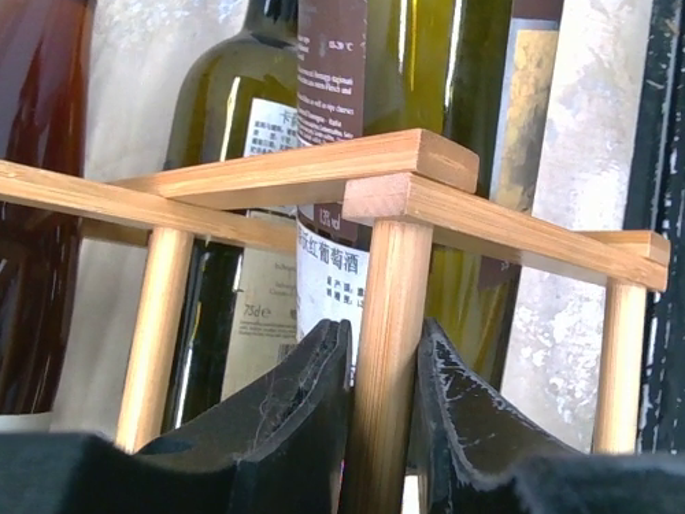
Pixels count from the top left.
> Quick sanity check: the point at column 214, row 436 more than 0.2 m out from the camera? Format: JSON
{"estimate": false}
> How far off is the wine rack @ column 424, row 195 from the green bottle @ column 440, row 37? Give it in meters. Format: JSON
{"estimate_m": 0.051}
> From this vantage point, how far off is the point at column 171, row 40? Give it in meters. Format: JSON
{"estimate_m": 0.397}
> Tell me the distance between the camera and the point at column 134, row 78. Give it in meters. Format: JSON
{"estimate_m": 0.394}
> Estimate the distance that separates the point at column 214, row 436 and the point at column 134, row 78. Give it in meters. Format: JSON
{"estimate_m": 0.363}
> Could you estimate how far the green bottle @ column 440, row 37 is from the camera? Give it in meters. Format: JSON
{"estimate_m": 0.147}
> The wine rack @ column 424, row 195 is how far from the camera? Give it in meters. Format: JSON
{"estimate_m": 0.120}
> Looking at this photo, what's the depth of the point at column 239, row 250? Give it in meters. Format: JSON
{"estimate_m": 0.235}
